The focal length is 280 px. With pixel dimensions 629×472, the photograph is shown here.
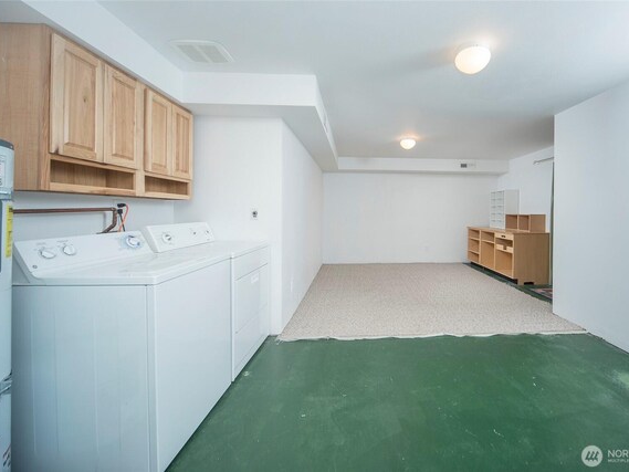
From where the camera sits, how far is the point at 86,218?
1.99m

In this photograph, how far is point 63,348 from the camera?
4.09 ft

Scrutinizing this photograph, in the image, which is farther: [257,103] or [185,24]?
[257,103]

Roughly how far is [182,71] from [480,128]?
371cm

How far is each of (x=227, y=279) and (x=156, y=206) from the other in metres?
1.28

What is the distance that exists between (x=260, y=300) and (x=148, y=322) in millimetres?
1322

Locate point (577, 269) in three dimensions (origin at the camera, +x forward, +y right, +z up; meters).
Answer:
(2.78, 2.75, -0.34)

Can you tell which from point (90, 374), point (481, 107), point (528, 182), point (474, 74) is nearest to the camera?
point (90, 374)

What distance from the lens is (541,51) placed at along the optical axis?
192 cm

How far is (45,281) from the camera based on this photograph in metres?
1.25

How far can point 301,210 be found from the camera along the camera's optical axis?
3.86 meters

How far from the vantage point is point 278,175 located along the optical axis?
274 cm

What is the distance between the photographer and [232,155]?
2.77 meters

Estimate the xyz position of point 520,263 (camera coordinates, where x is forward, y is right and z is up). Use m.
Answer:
(4.53, 3.46, -0.46)

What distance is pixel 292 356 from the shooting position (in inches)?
92.9

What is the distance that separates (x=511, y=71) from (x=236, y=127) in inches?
96.3

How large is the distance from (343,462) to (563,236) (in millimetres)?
3270

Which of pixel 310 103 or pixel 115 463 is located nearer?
pixel 115 463

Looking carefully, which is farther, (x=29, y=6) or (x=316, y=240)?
(x=316, y=240)

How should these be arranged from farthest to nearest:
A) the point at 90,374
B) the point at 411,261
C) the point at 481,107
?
the point at 411,261 > the point at 481,107 > the point at 90,374

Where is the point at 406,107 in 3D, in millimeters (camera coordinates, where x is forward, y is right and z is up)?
(3113, 1044, 1446)

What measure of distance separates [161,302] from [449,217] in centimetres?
658

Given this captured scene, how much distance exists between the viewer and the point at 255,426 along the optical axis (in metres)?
1.61
